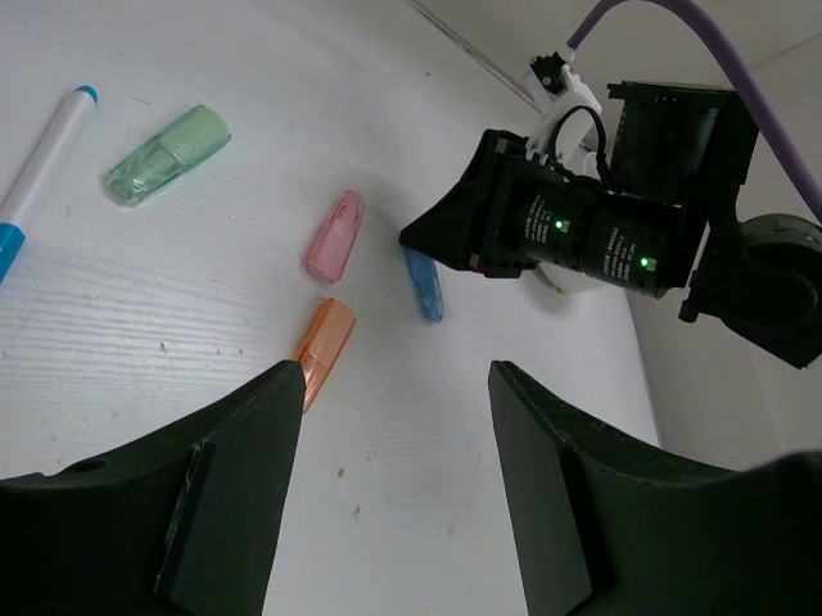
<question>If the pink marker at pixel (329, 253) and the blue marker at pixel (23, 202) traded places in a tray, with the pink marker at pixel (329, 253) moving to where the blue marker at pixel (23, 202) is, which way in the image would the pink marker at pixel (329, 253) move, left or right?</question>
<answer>left</answer>
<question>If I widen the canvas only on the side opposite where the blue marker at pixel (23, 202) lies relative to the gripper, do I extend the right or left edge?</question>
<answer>right</answer>
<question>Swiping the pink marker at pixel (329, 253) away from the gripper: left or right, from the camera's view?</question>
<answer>left</answer>
